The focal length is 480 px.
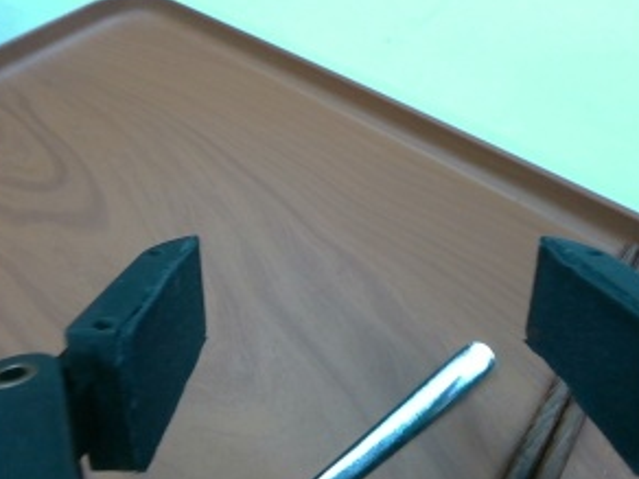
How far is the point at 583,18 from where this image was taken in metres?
0.26

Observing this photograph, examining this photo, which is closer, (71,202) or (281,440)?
(281,440)

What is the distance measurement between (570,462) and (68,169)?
0.22 metres

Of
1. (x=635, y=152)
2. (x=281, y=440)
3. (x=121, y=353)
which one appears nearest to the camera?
(x=121, y=353)

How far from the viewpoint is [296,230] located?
7.20 inches

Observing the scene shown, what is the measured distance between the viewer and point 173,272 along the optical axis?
0.08 metres

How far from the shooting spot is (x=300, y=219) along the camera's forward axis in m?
0.19

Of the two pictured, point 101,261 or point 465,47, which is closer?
point 101,261

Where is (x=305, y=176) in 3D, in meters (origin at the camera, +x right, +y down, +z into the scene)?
(-0.006, -0.027, 0.200)

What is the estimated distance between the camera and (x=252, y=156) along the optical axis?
21.1 centimetres

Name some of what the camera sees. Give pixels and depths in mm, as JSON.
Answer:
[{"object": "spoon handle", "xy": [410, 418], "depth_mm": 136}]

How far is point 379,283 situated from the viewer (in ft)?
0.54

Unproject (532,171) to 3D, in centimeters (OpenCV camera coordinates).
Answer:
(8.1, -2.6, 17.9)

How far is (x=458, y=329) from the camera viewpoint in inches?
5.99

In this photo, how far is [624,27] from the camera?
0.25 m

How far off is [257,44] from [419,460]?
213 mm

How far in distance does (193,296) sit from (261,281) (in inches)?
3.03
